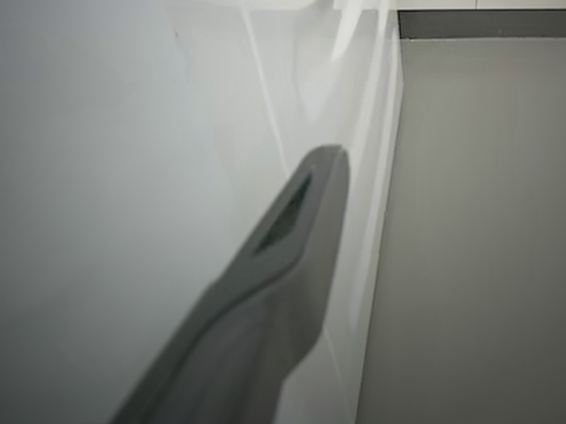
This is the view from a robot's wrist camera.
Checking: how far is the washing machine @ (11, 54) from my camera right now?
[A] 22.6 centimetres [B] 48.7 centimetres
A

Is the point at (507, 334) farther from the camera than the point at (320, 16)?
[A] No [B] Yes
B

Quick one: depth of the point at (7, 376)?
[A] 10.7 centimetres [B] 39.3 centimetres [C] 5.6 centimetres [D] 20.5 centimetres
B

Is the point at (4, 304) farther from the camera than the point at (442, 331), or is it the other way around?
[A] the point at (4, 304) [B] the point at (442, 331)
B

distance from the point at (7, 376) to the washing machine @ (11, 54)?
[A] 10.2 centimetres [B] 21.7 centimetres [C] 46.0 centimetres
B

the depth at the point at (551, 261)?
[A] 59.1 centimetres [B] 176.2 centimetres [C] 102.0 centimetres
A

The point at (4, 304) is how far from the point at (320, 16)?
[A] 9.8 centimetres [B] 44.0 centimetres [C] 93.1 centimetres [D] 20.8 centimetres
D

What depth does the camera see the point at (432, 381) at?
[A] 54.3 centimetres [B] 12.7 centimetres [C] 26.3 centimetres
A

